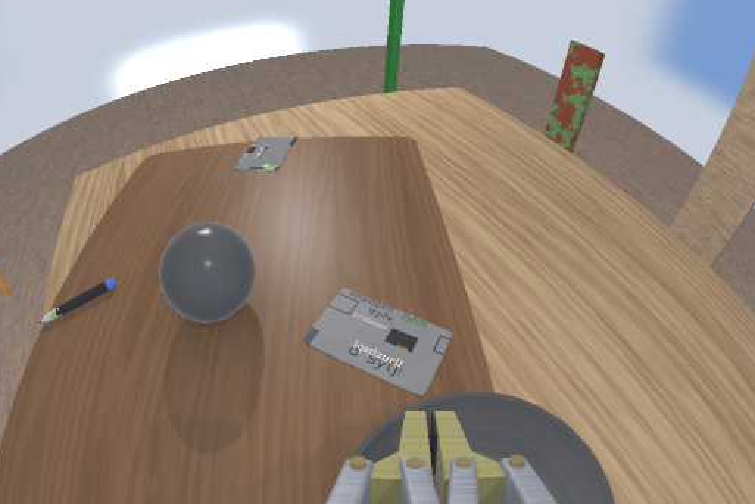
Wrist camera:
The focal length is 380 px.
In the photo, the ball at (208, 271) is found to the left of the gripper.
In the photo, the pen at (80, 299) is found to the left of the gripper.
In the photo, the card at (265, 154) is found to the left of the gripper.
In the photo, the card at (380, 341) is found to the left of the gripper.
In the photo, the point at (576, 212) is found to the right of the gripper.
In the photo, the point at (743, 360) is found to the right of the gripper.
